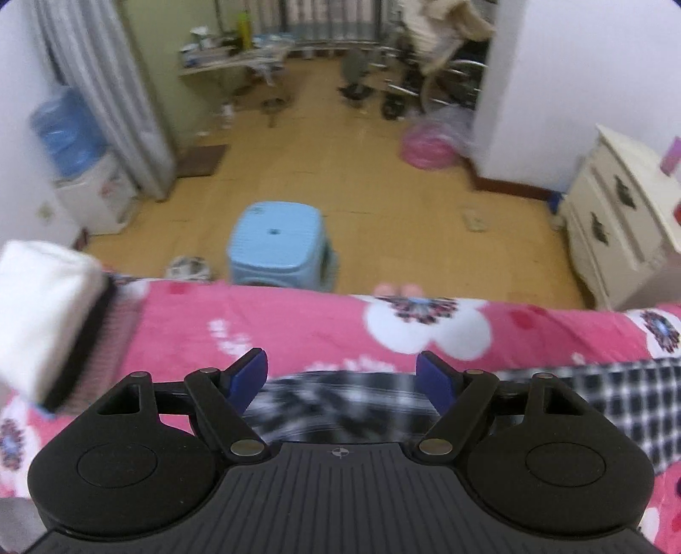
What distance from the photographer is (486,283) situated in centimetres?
102.8

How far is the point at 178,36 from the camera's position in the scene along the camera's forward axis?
1.09 m

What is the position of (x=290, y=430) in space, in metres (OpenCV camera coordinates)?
(-0.060, 0.170, 0.337)

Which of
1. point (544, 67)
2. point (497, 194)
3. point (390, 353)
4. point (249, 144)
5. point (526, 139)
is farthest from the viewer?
point (249, 144)

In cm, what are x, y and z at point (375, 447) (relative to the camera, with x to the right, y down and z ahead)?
(0.7, 3.6, 6.2)

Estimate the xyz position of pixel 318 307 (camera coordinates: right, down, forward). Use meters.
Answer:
(-0.034, 0.034, 0.453)

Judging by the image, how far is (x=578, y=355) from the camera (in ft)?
1.27

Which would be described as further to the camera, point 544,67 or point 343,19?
point 343,19

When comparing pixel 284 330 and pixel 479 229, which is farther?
pixel 479 229

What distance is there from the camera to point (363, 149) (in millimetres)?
1428

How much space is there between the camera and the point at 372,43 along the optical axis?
2050mm

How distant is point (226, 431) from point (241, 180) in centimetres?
143.5

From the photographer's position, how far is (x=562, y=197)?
3.730 ft

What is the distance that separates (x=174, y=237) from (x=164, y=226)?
0.347 ft

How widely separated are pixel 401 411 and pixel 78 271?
45.0 centimetres

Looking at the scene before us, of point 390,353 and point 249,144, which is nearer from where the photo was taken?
point 390,353

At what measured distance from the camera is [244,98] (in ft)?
5.95

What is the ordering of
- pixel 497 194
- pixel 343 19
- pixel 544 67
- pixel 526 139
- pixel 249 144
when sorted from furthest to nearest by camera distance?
pixel 343 19 → pixel 249 144 → pixel 497 194 → pixel 526 139 → pixel 544 67

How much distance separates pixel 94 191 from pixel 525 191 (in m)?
1.89

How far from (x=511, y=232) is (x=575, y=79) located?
2.256 feet

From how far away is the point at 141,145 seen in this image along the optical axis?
1.08m

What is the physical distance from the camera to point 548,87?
79.7 centimetres

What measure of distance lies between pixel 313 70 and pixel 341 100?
62.9cm
